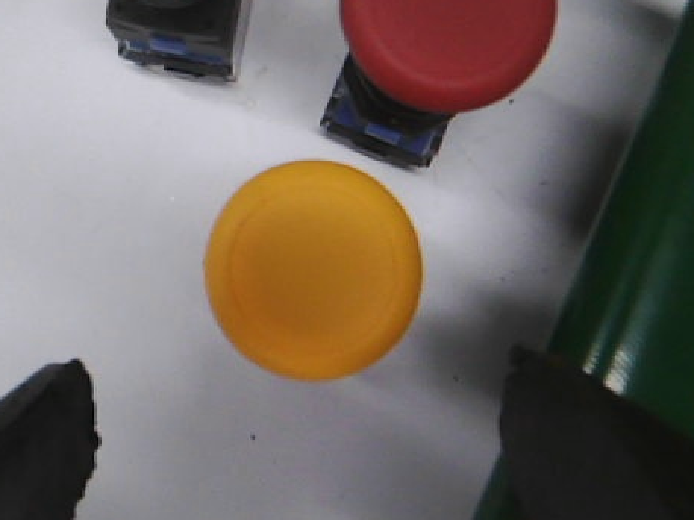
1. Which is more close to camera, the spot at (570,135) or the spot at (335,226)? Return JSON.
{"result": "spot at (335,226)"}
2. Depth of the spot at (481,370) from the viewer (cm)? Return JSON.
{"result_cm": 20.9}
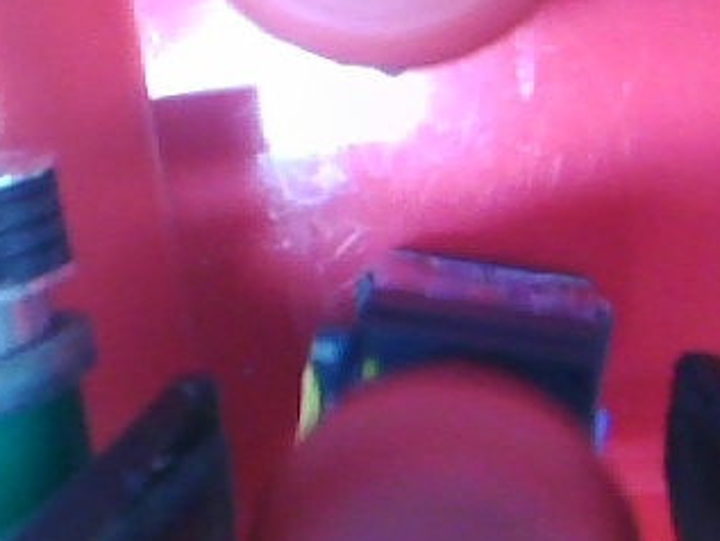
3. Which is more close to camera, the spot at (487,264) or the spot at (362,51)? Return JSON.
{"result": "spot at (362,51)"}
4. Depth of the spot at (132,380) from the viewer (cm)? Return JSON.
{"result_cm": 17.5}
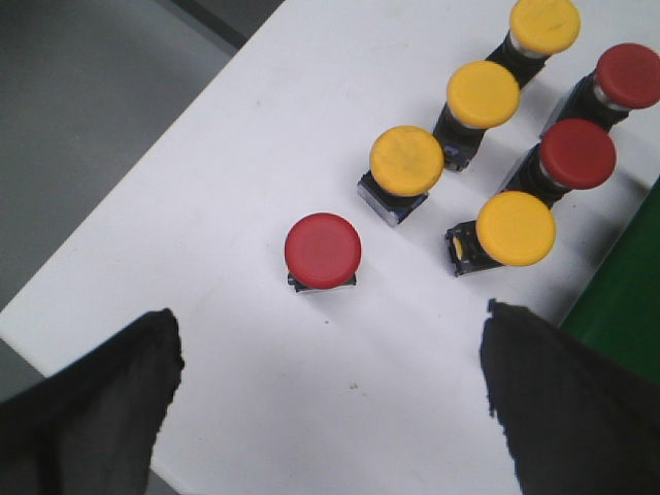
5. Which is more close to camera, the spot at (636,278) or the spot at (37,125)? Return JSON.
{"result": "spot at (636,278)"}
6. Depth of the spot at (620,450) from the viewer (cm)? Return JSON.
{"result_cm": 6.7}
